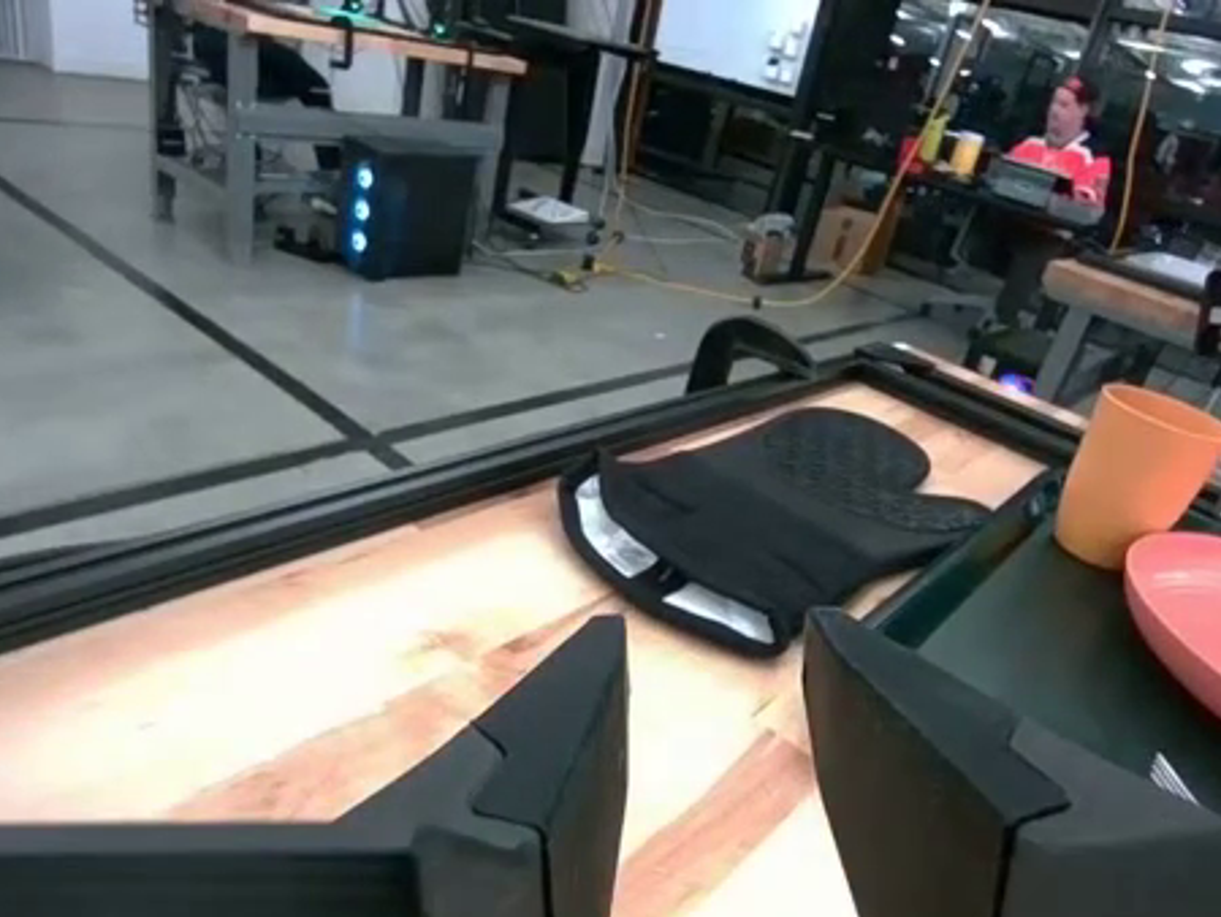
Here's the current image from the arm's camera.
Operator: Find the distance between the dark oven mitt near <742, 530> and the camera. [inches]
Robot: Maybe 17.8 in.
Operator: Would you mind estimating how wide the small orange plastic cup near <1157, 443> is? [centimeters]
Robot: Looks like 7.1 cm.
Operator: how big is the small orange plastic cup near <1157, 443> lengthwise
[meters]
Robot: It's 0.122 m long.
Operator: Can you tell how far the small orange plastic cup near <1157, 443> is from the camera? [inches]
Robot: Maybe 20.4 in.
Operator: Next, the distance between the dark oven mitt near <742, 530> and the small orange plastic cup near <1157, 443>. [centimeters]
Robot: Roughly 26.8 cm in a straight line.
